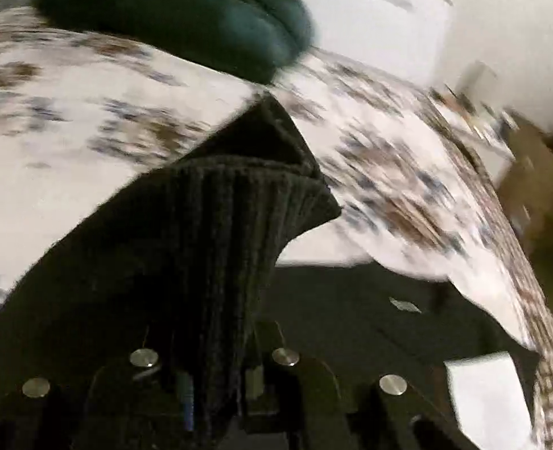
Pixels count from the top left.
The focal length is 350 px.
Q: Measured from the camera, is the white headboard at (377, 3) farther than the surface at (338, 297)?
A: Yes.
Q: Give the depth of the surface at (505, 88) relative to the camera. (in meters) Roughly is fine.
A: Its depth is about 1.46 m.
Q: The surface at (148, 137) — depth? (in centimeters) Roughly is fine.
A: 52 cm, roughly.
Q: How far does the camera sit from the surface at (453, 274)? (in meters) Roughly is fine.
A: 0.51 m.
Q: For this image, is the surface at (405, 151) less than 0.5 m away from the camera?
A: No.
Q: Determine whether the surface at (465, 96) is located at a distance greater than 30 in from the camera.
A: Yes.
